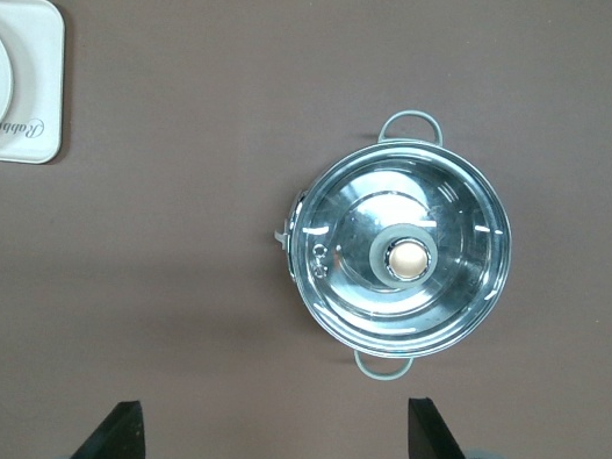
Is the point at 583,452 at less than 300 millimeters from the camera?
no
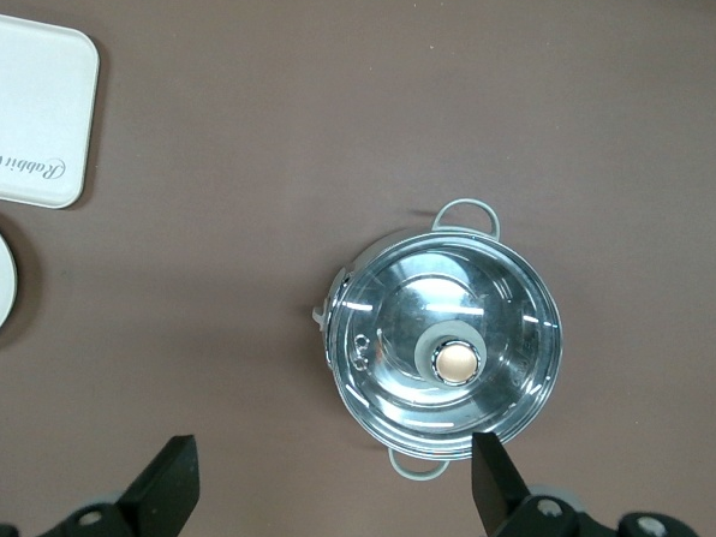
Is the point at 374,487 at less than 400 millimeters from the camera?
no
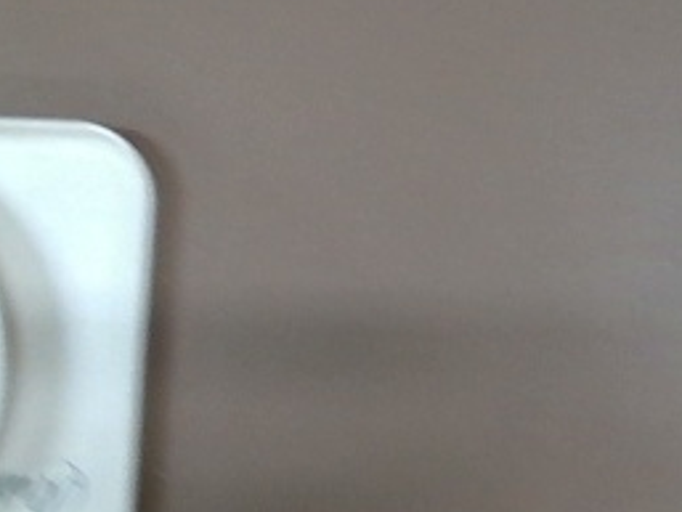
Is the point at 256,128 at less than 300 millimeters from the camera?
no
